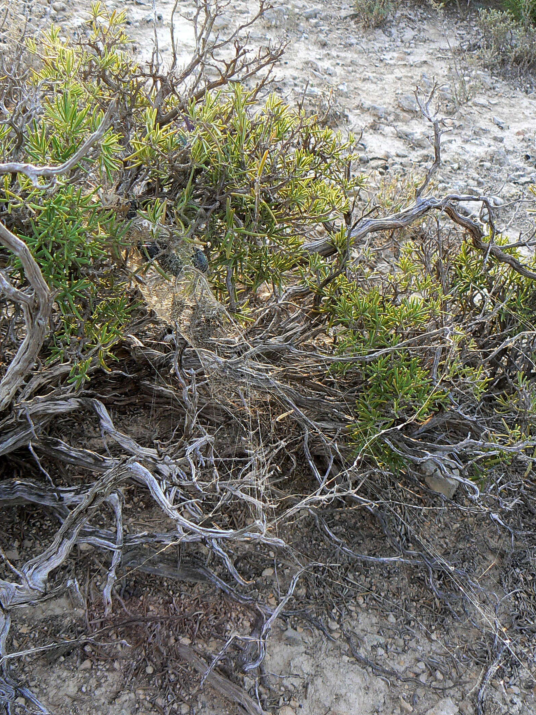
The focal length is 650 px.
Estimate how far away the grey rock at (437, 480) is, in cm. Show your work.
Edges: (446, 460), (446, 498)
True size ~ 15.8 cm
Size in pixels = 498 - 460 = 38 px
Depth = focal length * true size / size in pixels = 650 * 15.8 / 38 = 270.3 cm
